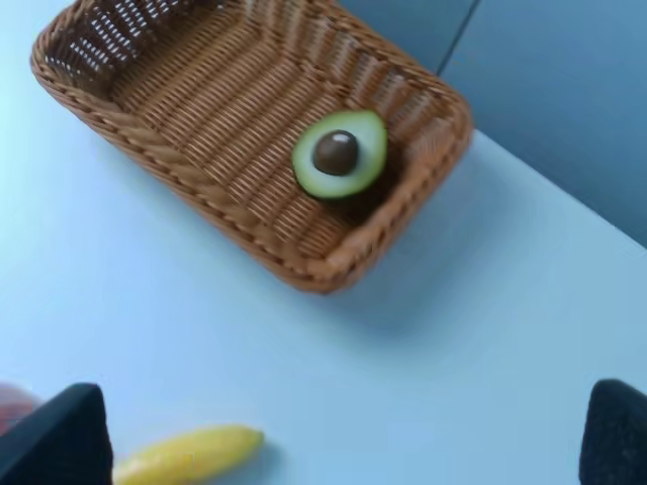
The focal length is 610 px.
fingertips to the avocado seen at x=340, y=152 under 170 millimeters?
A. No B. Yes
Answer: A
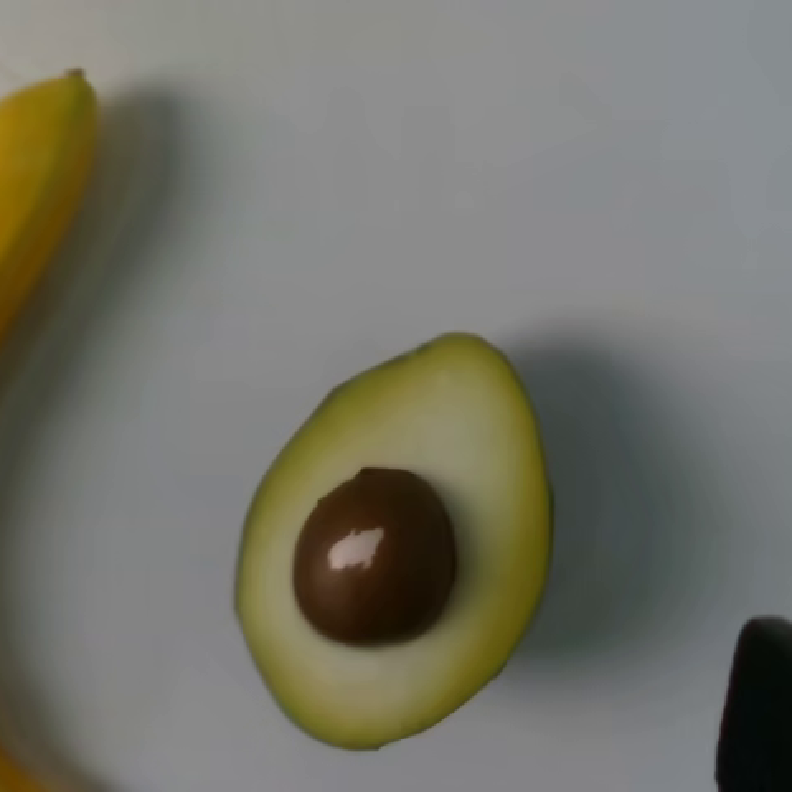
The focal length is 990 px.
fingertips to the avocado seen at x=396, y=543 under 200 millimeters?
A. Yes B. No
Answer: A
